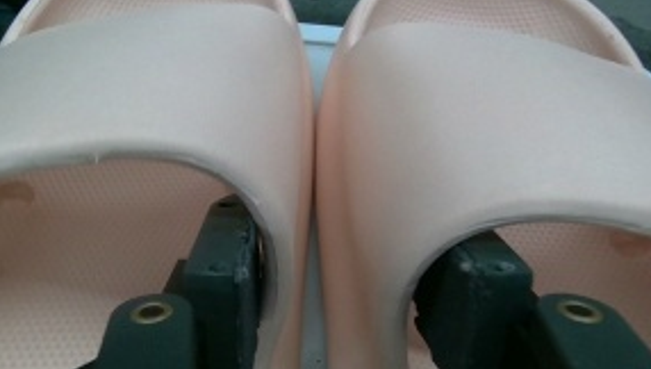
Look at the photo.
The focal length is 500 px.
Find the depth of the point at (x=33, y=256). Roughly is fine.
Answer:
Around 14 cm.
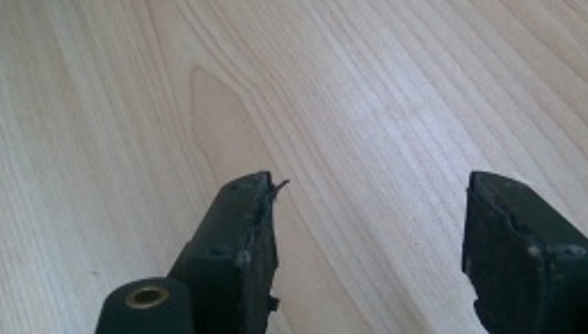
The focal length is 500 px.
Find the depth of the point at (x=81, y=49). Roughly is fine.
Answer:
Around 22 cm.
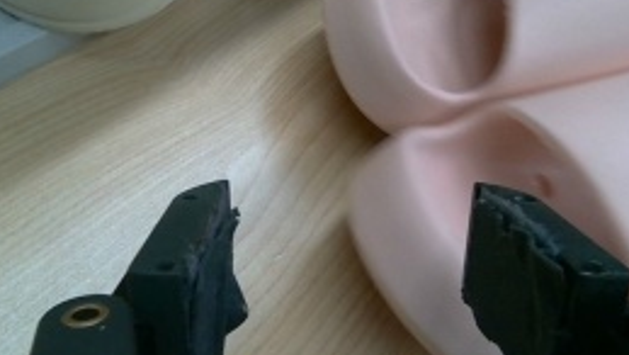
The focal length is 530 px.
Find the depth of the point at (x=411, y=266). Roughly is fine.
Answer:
Around 16 cm.
